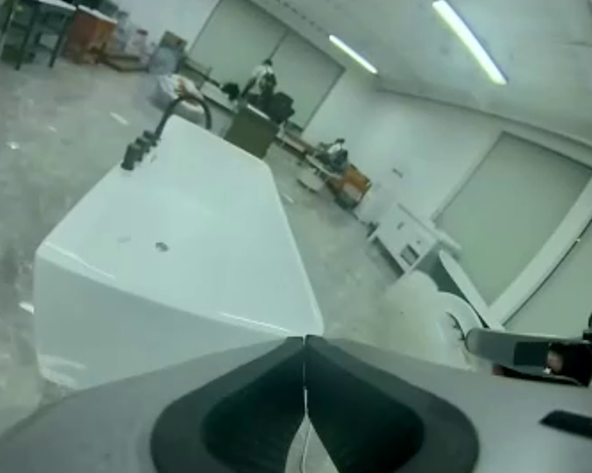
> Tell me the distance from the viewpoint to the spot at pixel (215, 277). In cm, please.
Roughly 68.7 cm.
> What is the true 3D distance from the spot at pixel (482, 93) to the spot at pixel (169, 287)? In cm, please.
About 453.0 cm, straight-line.
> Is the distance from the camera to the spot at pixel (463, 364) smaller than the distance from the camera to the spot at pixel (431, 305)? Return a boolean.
True
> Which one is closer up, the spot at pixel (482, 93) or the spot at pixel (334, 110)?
The spot at pixel (482, 93) sits closer.
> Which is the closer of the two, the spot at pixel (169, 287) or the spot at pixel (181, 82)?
The spot at pixel (169, 287) sits closer.
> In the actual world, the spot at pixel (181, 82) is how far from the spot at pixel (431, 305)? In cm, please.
Roughly 438.0 cm.
